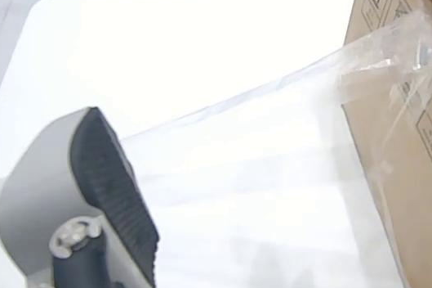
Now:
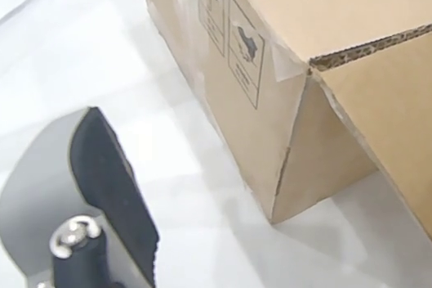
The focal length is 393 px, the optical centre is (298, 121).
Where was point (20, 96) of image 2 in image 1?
[214, 136]
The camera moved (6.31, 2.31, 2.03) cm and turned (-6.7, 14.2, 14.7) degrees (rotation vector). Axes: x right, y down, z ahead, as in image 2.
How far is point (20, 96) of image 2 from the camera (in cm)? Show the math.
In image 1: (214, 136)
Lens distortion: too large to triangulate
Depth ≈ 30.0 cm
